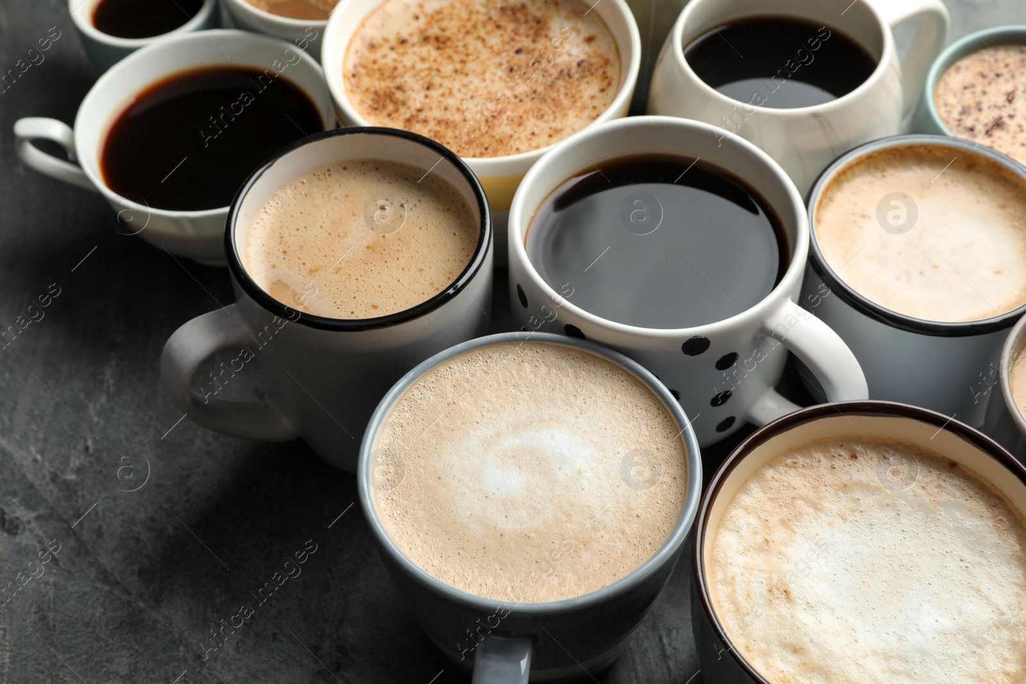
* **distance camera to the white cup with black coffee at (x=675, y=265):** 16 inches
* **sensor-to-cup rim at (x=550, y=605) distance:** 13 inches
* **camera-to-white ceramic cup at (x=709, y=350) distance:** 15 inches
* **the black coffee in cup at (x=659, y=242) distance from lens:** 16 inches
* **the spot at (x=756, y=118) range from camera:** 17 inches
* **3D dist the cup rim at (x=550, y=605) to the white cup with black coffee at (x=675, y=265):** 5 inches
